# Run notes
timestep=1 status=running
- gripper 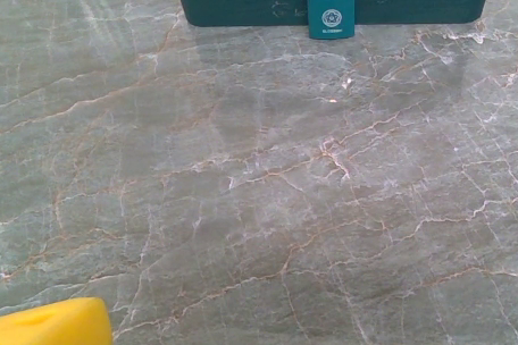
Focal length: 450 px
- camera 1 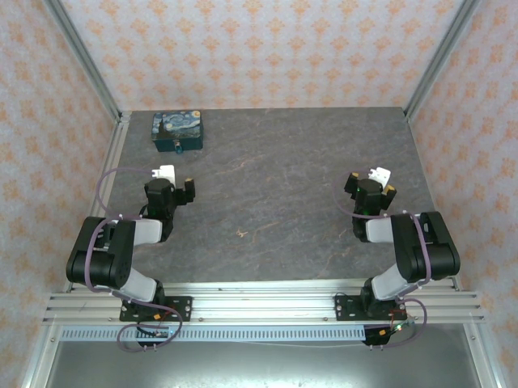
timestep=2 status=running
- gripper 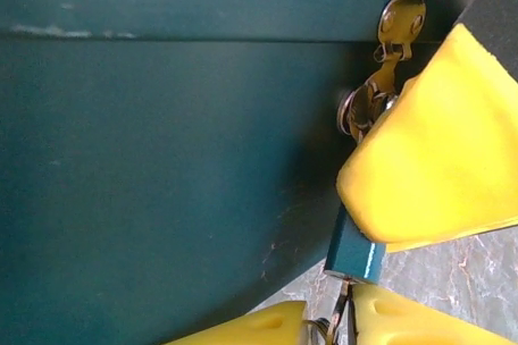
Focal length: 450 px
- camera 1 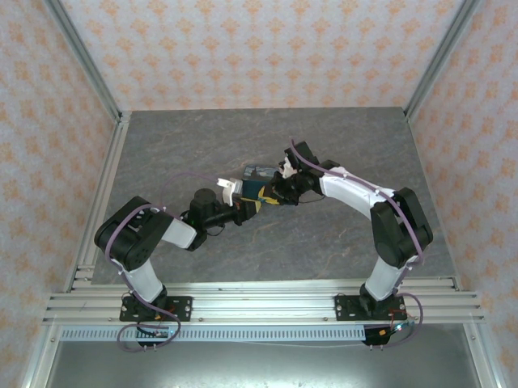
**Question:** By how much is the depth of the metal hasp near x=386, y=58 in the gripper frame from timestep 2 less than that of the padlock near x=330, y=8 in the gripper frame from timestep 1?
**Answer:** 13.2 cm

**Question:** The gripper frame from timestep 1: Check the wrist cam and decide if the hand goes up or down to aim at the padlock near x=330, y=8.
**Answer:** up

